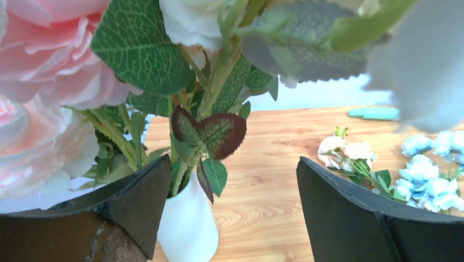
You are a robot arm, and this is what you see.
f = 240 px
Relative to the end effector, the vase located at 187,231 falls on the left.
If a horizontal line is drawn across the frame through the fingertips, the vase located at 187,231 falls below it.
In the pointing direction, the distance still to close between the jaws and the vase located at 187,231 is 18 millimetres.
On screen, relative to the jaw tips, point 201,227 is lower.
